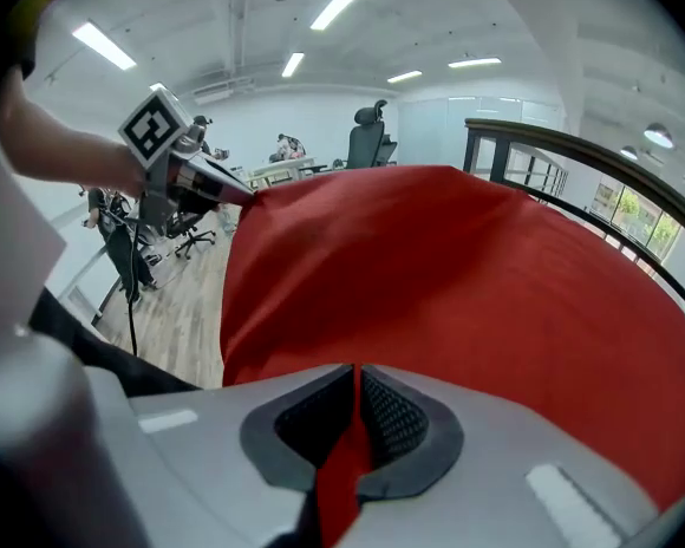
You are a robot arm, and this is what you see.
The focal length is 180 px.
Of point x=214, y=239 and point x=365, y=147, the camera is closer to point x=365, y=147.
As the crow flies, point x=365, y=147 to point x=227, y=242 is 2217 mm.
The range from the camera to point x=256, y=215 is 222 mm.
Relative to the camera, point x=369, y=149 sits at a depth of 1078 mm.
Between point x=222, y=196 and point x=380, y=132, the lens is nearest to point x=222, y=196.
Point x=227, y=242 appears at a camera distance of 2333 mm.
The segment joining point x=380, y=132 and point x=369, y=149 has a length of 147 mm.
